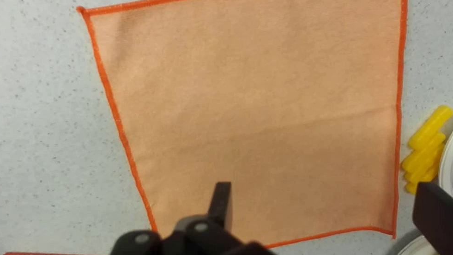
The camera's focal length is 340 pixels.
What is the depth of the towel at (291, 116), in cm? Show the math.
True size ~ 28.3 cm
Edge pixels: (113, 116), (400, 116)
Apparent size = 400 - 113 = 287 px
Distance from the camera = focal length * true size / apparent size = 340 * 28.3 / 287 = 33.5 cm
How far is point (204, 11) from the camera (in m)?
0.290
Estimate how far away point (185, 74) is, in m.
0.309
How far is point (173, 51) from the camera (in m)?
0.300
